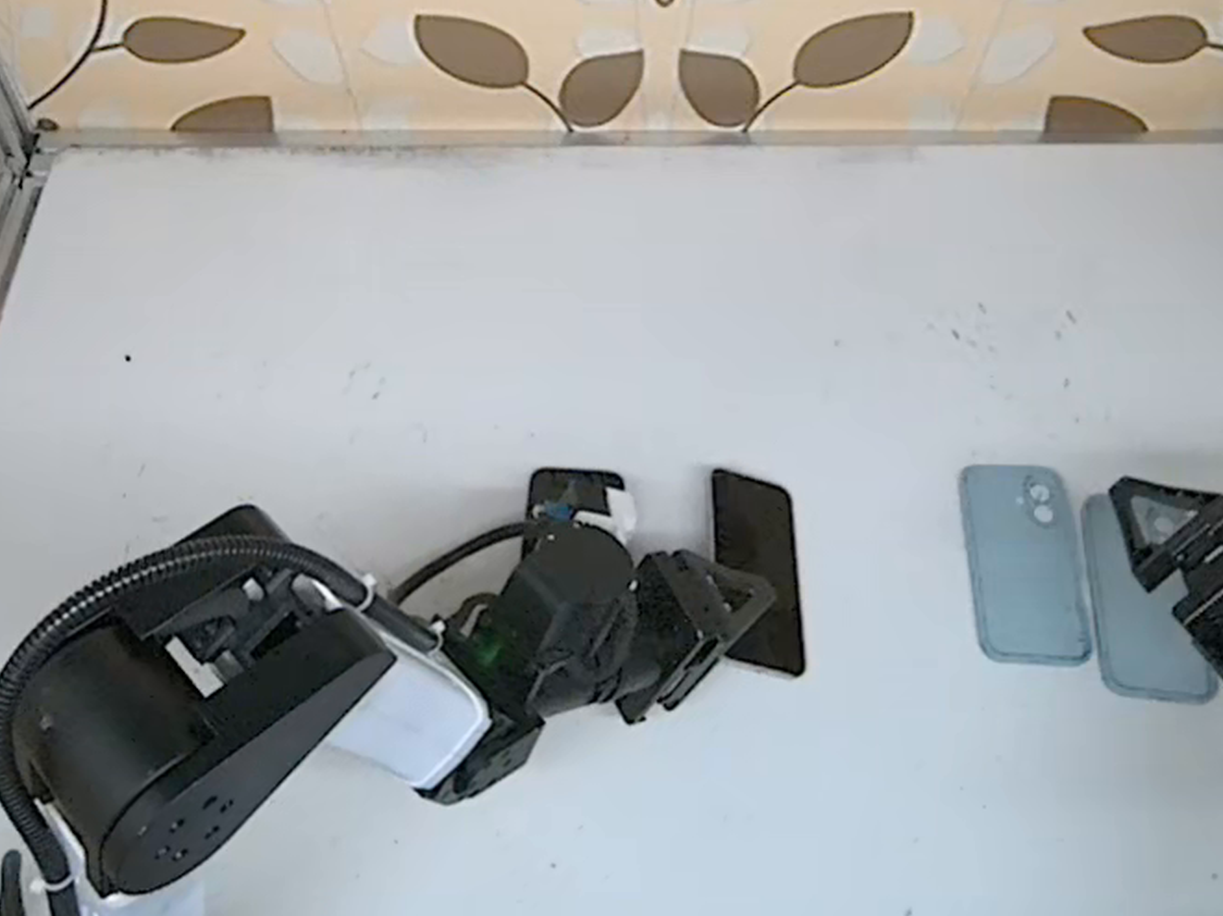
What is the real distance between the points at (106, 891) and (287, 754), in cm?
7.9
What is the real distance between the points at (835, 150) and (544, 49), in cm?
27.7
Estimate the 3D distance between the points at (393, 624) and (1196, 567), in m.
0.434
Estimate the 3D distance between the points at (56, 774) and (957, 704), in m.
0.601
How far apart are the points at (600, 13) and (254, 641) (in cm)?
72.3
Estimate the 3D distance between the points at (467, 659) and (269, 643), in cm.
22.6
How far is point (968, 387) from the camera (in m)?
1.068
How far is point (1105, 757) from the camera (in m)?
0.895
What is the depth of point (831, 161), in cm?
122.2
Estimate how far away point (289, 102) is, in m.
1.232
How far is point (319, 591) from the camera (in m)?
0.562
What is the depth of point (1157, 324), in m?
1.102
